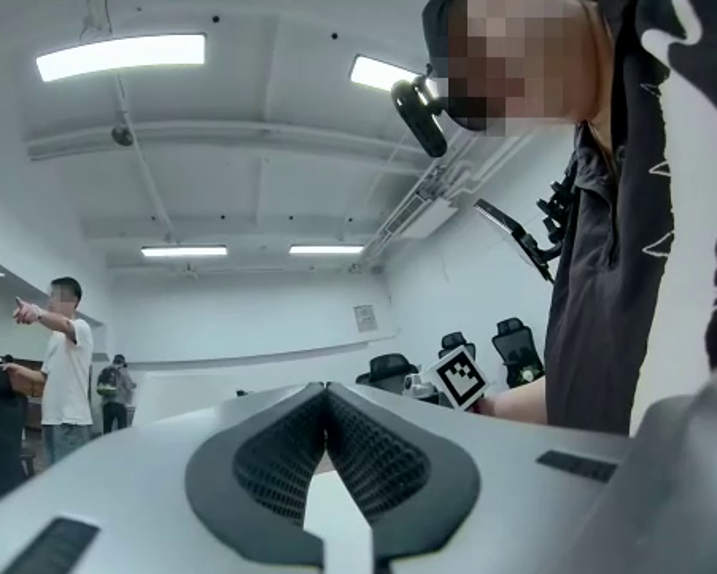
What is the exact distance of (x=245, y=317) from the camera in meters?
4.211

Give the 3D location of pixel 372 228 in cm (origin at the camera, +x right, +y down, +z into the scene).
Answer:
(28.1, -109.3, 441.3)

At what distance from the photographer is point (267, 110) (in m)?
1.998

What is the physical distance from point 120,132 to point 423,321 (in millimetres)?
5090

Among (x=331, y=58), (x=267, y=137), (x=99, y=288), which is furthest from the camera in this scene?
(x=99, y=288)

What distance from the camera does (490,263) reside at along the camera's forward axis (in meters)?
3.321

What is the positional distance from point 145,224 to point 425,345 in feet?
17.571

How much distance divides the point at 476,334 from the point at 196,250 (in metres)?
4.366

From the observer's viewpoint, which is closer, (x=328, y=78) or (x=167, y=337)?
(x=328, y=78)

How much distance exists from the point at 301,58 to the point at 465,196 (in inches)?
117.40

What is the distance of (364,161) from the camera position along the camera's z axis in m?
2.791

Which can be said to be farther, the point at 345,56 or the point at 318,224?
the point at 318,224

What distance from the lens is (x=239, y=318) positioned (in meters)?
4.151

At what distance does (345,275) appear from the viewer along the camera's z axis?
17.539 ft

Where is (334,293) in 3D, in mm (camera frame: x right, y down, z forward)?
(-503, 141, 5105)

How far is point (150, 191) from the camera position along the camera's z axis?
7.086ft

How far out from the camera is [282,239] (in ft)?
12.410

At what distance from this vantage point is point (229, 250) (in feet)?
12.982

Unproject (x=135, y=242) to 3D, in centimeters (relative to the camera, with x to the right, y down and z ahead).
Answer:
(-351.1, -64.6, 280.6)

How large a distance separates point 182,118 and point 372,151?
93.39 inches

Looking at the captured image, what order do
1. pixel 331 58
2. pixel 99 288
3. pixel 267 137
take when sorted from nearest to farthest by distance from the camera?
pixel 331 58, pixel 267 137, pixel 99 288

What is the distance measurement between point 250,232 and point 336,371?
3.075 m

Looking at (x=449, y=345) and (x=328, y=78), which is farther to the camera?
(x=449, y=345)
